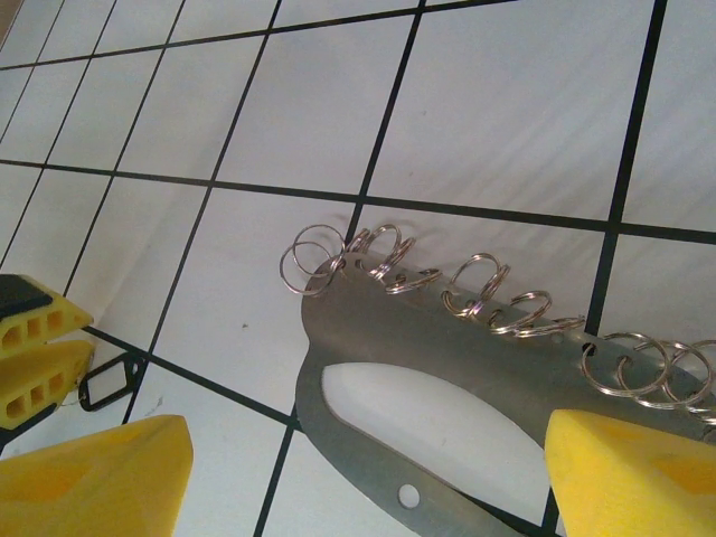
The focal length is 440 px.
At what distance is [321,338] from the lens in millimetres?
186

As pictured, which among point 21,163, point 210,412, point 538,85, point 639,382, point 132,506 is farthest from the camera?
point 21,163

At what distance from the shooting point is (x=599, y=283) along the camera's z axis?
144 millimetres

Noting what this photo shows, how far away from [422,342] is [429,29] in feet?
0.483

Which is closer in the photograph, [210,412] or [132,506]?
[132,506]

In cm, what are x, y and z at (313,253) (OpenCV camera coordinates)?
(-2.0, -0.9, 20.2)

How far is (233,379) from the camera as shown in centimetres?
20.3

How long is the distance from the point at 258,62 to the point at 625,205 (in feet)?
0.697

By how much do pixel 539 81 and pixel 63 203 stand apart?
324 mm

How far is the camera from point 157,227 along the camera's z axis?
26.0 cm

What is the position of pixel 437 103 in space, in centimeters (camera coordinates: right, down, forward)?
(3.5, -7.4, 19.3)

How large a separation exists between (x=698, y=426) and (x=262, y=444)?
0.502ft

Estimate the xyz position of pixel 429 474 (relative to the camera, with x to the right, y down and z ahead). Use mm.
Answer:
(25, 70, 152)

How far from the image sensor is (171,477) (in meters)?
0.086

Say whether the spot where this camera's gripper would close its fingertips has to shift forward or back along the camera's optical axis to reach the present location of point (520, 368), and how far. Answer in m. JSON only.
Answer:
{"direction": "forward", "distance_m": 0.054}

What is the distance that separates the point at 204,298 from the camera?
226 mm

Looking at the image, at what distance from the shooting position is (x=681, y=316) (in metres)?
0.132

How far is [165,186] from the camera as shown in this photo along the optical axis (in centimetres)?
26.8

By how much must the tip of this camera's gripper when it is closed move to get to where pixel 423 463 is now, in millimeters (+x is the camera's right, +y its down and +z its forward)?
(21, 32, 61)

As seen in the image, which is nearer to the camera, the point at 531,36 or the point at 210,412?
the point at 531,36

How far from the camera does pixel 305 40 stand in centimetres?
24.5

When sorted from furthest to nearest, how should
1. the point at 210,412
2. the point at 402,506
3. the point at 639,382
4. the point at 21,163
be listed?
1. the point at 21,163
2. the point at 210,412
3. the point at 402,506
4. the point at 639,382

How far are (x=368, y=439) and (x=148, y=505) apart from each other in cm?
9.9

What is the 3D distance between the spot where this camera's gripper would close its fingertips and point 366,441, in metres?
0.078

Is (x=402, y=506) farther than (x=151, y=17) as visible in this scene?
No

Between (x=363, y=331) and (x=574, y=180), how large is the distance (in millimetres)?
97

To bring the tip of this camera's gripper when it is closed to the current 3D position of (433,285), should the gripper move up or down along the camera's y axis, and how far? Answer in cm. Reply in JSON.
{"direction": "up", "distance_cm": 3.0}
